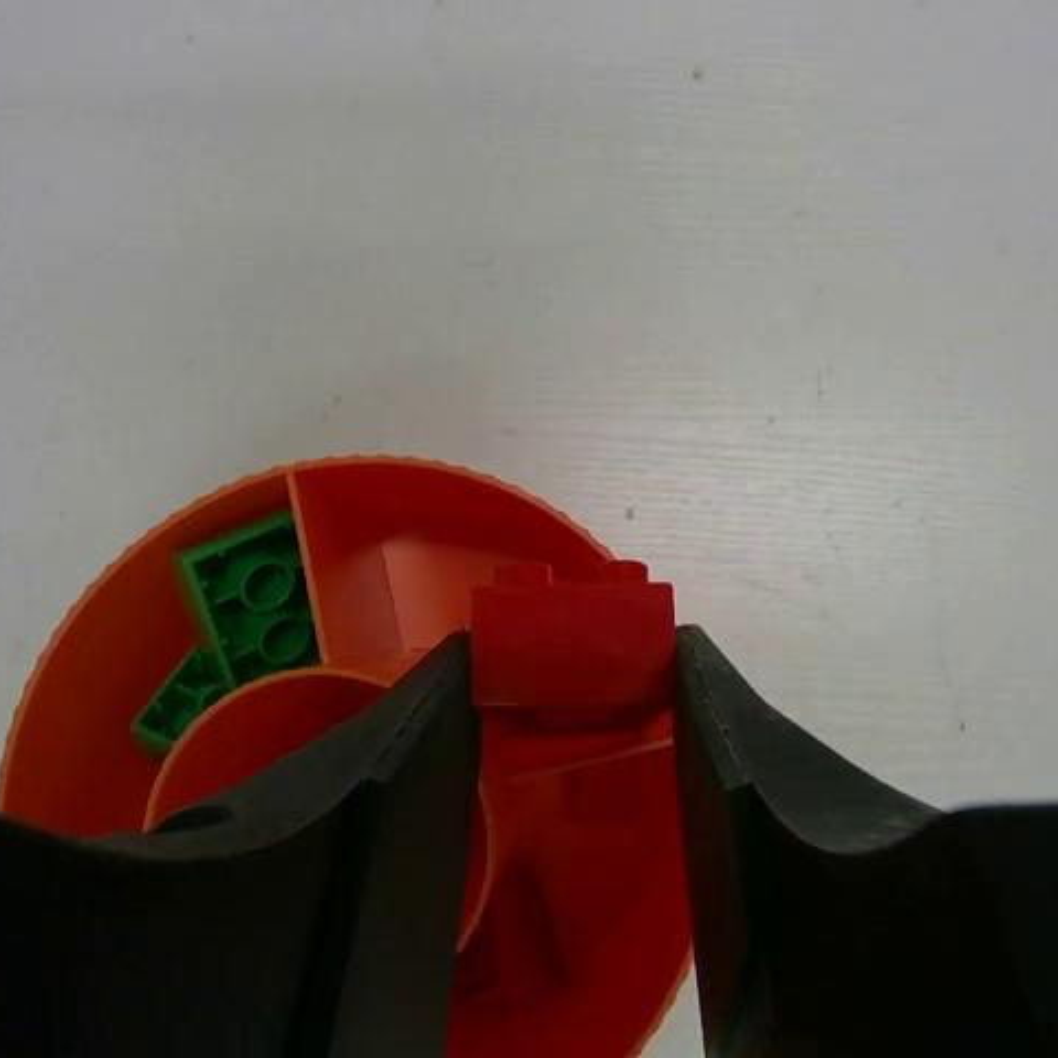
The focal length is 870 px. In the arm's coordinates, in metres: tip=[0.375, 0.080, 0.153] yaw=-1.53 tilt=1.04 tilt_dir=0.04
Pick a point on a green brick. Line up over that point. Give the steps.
Green brick: pixel (197, 684)
Spot straight below the gripper: (580, 648)
Offset right in the image ≈ -0.088 m
Offset up in the image ≈ -0.005 m
Image right, in the arm's axes = (cos(yaw), sin(yaw)) = (cos(-1.53), sin(-1.53)) = (0.041, -0.999)
Image up, in the arm's axes = (-sin(yaw), cos(yaw)) = (0.999, 0.041)
Move = offset right * image right + offset up * image up = -0.088 * (0.041, -0.999) + (-0.005) * (0.999, 0.041) = (-0.009, 0.088) m
Target = tip + move = (0.375, 0.080) + (-0.009, 0.088) = (0.366, 0.168) m
Length of the move = sqrt((-0.009)^2 + 0.088^2) = 0.088 m
Lined up before moving (within 0.02 m)? 0.088 >= 0.02, so no
